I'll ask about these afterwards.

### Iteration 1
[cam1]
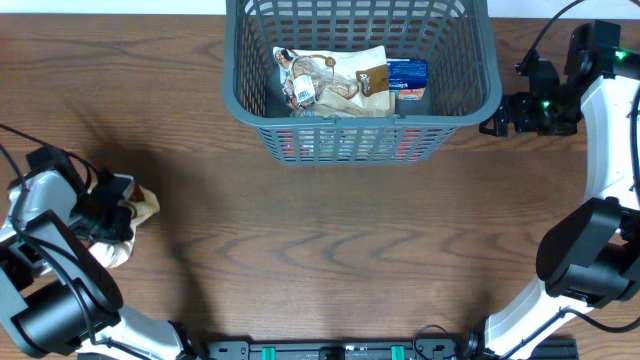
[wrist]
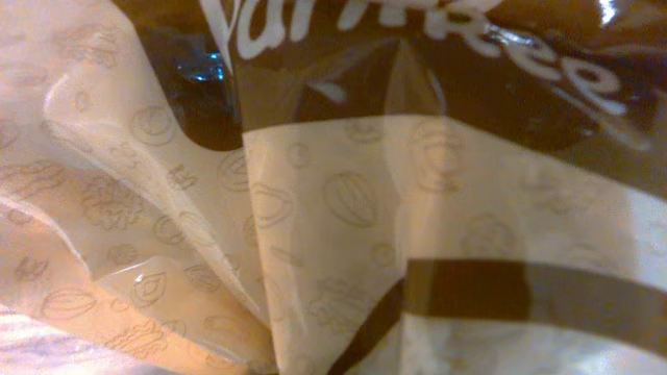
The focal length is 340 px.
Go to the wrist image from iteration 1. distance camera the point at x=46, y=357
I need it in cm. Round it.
Estimated at 11 centimeters.

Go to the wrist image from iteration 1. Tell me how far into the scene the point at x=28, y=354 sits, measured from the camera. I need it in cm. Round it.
Estimated at 11 centimeters.


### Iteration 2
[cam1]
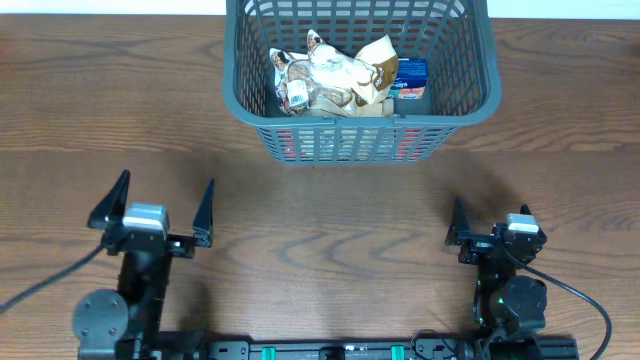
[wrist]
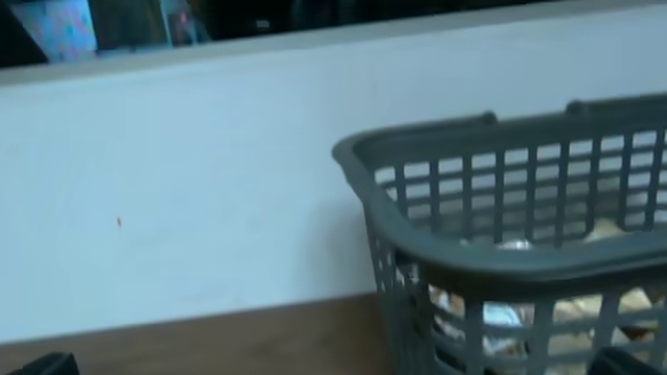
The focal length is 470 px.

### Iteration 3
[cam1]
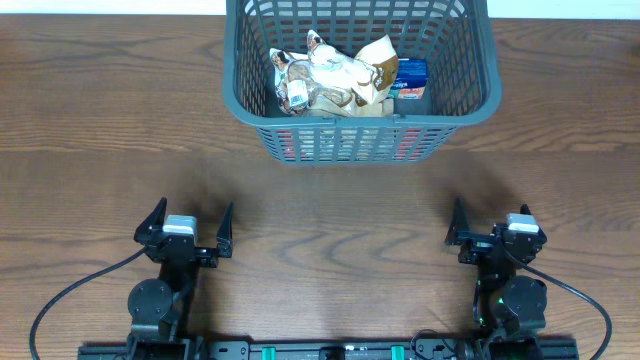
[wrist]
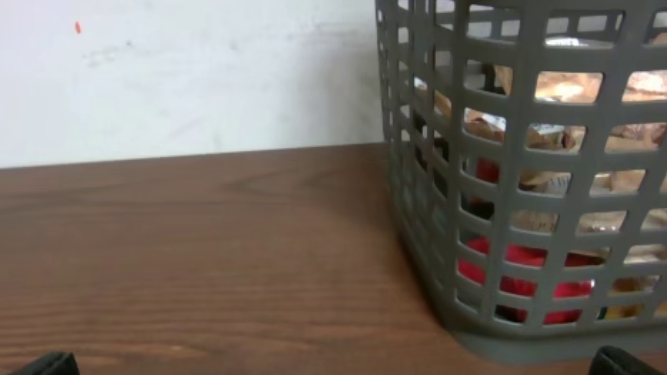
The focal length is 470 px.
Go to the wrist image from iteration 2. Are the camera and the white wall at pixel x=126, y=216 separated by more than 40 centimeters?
yes

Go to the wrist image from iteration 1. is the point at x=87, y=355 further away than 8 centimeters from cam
yes

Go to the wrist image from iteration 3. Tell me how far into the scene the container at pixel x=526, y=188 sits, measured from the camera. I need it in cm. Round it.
About 23 centimeters.

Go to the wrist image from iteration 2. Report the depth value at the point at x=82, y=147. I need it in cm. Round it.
The point at x=82, y=147 sits about 58 centimeters away.

